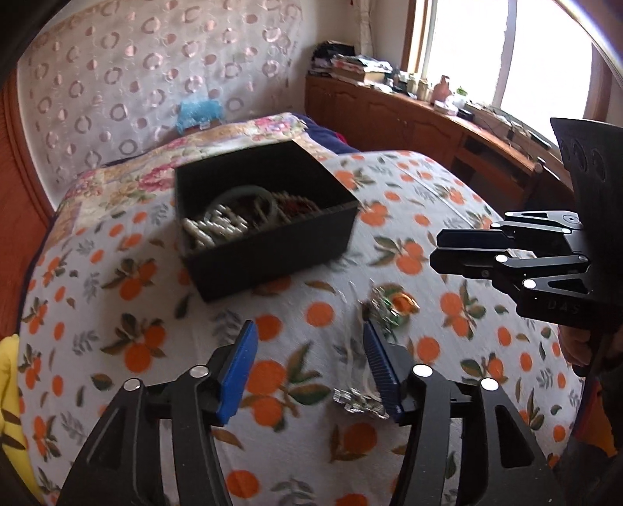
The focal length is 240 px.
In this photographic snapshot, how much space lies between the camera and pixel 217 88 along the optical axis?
140.7cm

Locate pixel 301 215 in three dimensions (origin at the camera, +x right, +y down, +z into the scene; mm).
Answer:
(-9, -47, 222)

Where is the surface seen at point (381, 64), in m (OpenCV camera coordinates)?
(0.503, -1.438, 1.207)

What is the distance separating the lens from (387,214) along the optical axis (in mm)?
253

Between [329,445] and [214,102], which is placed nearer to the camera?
[329,445]

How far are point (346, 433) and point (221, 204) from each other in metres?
0.22

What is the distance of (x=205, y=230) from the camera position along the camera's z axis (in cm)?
18.7

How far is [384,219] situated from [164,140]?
6.501 feet

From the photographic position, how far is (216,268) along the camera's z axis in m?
0.14

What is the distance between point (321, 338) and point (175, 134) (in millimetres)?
2034

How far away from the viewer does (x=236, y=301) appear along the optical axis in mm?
174

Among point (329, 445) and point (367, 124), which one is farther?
point (367, 124)

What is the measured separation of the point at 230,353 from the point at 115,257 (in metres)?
0.20

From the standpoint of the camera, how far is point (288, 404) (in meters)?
0.13

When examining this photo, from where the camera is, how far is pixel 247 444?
11.1 centimetres

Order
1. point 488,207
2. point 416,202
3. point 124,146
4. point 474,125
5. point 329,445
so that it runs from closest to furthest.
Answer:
point 329,445, point 416,202, point 488,207, point 474,125, point 124,146

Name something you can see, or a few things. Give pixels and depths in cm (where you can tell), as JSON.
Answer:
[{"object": "wooden cabinet", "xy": [409, 125], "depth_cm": 116.3}, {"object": "floral quilt", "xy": [217, 140], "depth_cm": 103.1}, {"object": "green bangle", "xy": [249, 192]}, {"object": "orange-print cloth", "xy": [148, 311], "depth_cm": 15.8}, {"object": "pearl necklace", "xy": [213, 230]}, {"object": "black box", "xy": [269, 248], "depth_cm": 15.5}]

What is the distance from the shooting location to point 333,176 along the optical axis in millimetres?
185
